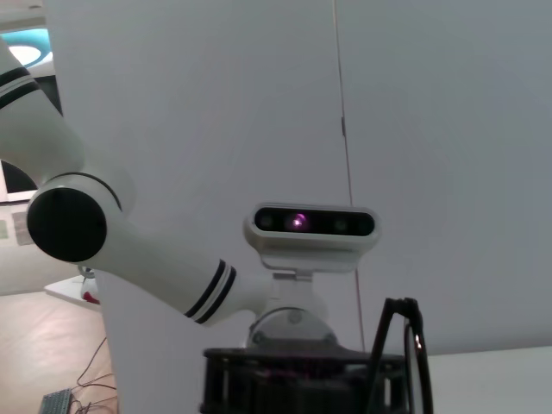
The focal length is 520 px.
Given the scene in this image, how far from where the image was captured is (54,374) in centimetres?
203.4

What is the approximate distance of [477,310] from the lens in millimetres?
818

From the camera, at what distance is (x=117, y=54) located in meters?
0.793

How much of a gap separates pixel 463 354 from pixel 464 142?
31.5cm

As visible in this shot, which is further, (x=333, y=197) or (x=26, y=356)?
(x=26, y=356)

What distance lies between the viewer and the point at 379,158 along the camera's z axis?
31.21 inches

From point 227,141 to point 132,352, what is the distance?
0.380 metres

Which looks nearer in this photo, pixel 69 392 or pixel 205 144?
pixel 205 144

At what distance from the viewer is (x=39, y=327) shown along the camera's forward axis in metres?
2.481

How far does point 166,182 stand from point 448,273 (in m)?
0.460

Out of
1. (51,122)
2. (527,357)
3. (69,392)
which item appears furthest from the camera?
(69,392)

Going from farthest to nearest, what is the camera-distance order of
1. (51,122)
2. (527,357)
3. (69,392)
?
(69,392) → (527,357) → (51,122)

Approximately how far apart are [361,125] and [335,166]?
0.072 meters

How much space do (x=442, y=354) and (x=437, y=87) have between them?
0.406m

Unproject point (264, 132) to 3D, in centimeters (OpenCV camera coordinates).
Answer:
(-2.7, -11.6, 79.7)

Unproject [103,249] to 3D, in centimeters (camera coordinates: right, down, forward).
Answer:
(-12.8, 3.0, 37.9)

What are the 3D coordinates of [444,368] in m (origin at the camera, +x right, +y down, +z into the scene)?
(0.229, 0.226, 0.742)

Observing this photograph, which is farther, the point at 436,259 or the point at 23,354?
the point at 23,354

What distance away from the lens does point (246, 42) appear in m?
0.778

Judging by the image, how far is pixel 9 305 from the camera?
9.153 ft

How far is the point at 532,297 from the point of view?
2.645 feet

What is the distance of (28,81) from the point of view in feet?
1.318

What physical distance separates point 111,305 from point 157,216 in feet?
0.538
